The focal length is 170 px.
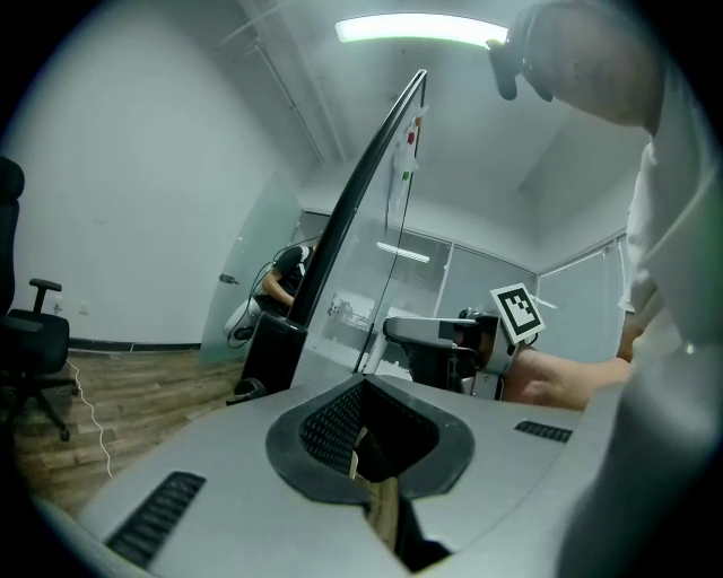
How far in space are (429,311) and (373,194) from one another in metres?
1.886

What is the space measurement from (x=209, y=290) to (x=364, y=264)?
2013mm

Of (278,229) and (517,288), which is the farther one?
(278,229)

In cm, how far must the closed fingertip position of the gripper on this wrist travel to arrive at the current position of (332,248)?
10.0

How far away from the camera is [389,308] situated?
6.443 ft

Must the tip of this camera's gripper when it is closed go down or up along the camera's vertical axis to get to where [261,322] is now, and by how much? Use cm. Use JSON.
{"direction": "up", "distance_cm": 3.2}

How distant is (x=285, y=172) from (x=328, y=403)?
2.767m

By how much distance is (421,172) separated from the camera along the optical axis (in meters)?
2.190

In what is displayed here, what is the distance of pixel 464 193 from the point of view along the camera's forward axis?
201.9 cm

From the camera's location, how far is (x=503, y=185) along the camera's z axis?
193.2 centimetres

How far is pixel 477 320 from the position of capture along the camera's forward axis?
162 millimetres

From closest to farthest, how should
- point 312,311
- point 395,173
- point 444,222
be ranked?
point 312,311, point 395,173, point 444,222

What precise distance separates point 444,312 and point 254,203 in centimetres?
258.1

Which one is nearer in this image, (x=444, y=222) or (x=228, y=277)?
(x=228, y=277)

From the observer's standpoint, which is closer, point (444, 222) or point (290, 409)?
point (290, 409)

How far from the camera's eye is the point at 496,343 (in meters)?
0.141

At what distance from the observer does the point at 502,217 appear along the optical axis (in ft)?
6.146

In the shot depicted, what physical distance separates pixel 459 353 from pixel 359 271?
180 mm

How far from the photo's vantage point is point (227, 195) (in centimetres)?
139.3

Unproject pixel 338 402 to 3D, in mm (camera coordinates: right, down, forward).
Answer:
(-11, 55, 75)

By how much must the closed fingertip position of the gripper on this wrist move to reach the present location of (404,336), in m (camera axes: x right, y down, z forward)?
(0.042, -0.001, 0.077)

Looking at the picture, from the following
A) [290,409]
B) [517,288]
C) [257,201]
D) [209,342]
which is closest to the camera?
[290,409]

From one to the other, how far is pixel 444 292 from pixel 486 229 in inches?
42.61

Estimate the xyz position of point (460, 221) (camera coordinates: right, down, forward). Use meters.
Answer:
(1.309, -0.915, 1.970)

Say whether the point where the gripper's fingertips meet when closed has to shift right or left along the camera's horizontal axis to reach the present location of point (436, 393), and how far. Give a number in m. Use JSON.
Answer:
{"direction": "right", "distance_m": 0.032}

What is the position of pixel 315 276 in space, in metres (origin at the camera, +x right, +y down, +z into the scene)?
(-0.036, -0.012, 0.134)

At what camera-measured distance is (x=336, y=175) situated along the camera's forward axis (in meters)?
2.446
